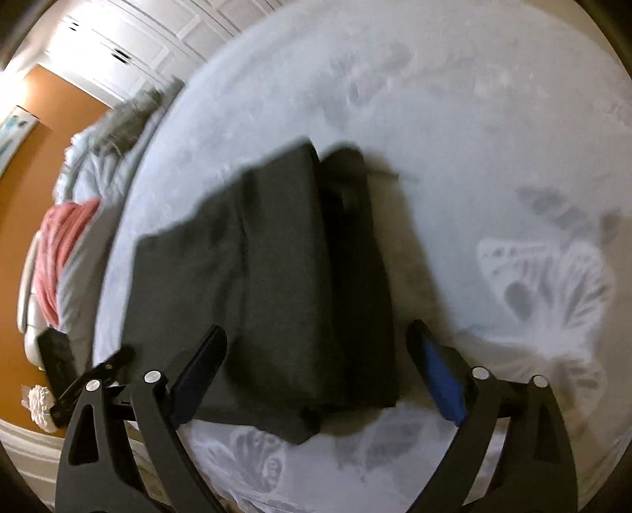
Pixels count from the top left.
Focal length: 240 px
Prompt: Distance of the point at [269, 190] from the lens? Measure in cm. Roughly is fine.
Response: approximately 15 centimetres

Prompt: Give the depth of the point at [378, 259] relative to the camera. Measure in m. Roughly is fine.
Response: approximately 0.12 metres

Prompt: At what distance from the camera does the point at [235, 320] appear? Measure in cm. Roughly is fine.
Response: approximately 13 centimetres

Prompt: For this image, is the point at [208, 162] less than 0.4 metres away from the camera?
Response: yes

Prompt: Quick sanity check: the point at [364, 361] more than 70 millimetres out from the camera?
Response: yes

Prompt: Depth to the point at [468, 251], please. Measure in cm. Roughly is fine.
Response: approximately 10 centimetres

